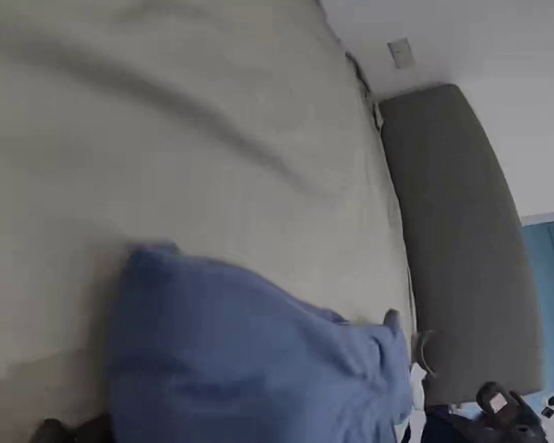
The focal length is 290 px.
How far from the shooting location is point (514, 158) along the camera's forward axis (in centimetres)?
103.4

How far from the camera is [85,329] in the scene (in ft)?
0.27

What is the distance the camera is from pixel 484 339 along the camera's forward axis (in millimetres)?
664

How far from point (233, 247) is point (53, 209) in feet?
0.35

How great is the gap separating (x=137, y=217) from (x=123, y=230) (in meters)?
0.01

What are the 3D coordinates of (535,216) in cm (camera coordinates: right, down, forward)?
(107.3, -9.0, 90.1)

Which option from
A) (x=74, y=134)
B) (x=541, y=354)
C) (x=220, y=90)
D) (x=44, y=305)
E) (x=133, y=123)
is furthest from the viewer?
(x=541, y=354)

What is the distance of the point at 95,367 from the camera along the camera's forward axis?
8.0 cm

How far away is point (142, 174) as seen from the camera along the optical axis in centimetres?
12.7

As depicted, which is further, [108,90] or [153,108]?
[153,108]

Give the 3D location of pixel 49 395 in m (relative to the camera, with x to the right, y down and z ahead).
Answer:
(-0.073, 0.049, 0.061)

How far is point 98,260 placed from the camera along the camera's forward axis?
0.314 ft

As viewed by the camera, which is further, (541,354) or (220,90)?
(541,354)

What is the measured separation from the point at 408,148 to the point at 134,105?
1.00 metres

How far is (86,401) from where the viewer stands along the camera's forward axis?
71mm

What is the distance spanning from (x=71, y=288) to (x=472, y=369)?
3.120 feet

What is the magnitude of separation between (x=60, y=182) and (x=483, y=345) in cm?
97.1

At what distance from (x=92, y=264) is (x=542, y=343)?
107.6cm

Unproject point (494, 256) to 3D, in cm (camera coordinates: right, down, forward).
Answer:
(67.0, 7.4, 73.0)

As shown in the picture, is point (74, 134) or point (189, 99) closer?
point (74, 134)

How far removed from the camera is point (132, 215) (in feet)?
0.38

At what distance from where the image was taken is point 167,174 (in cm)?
14.3

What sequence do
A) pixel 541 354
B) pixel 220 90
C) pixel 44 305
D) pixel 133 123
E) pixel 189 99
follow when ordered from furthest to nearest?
pixel 541 354
pixel 220 90
pixel 189 99
pixel 133 123
pixel 44 305
